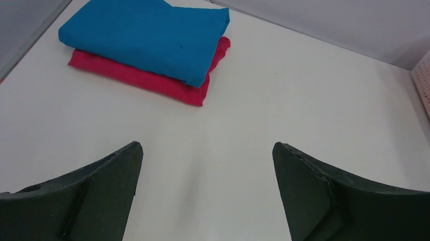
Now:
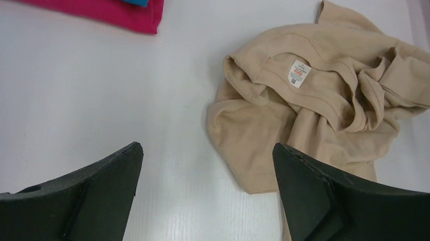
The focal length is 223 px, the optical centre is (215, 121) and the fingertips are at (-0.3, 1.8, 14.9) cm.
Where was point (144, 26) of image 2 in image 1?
[194, 100]
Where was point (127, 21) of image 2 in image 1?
[183, 96]
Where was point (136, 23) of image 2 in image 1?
[189, 98]
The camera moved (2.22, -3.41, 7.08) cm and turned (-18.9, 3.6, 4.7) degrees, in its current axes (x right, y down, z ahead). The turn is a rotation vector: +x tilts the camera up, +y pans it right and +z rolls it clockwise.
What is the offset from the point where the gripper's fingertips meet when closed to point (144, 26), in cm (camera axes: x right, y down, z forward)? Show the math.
In image 1: (194, 100)
Lens distortion: small
With the camera's turn undone = (194, 100) rotated by (18.9, -3.6, -4.7) degrees = (172, 23)
Parallax in x = 172 − 144 = 28 px
Pixels from centre = 172 − 215 = -43 px
Depth = (focal length × move right − pixels from centre × move ahead) ÷ parallax = (223 × 2.22 − (-43) × 7.08) ÷ 28 = (495.06 − (-304.44)) ÷ 28 = 799.5 ÷ 28 = 28.6 cm
Right of the camera ≈ -9.1 cm
Down from the camera ≈ -12.3 cm
From the fingertips = (right, down, depth) − fingertips = (-9.1, -12.3, 28.6) − (-0.3, 1.8, 14.9) = (-8.8, -14.1, 13.7) cm
If I closed now, would that point be between the fingertips? no
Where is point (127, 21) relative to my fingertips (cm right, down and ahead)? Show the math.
In image 1: (183, 96)
Lens distortion: small
With the camera's turn undone = (183, 96) rotated by (18.9, -3.6, -4.7) degrees = (159, 19)
Parallax in x = 159 − 127 = 32 px
Pixels from centre = 159 − 215 = -56 px
Depth = (focal length × move right − pixels from centre × move ahead) ÷ parallax = (223 × 2.22 − (-56) × 7.08) ÷ 32 = (495.06 − (-396.48)) ÷ 32 = 891.54 ÷ 32 = 27.9 cm
Right of the camera = (x − centre x) × depth ÷ focal length = (127 − 215) × 27.9 ÷ 223 = -11.0 cm
Down from the camera = (y − centre y) × depth ÷ focal length = (21 − 121) × 27.9 ÷ 223 = -12.5 cm
From the fingertips = (right, down, depth) − fingertips = (-11.0, -12.5, 27.9) − (-0.3, 1.8, 14.9) = (-10.7, -14.3, 13.0) cm
If I closed now, would that point be between the fingertips? no
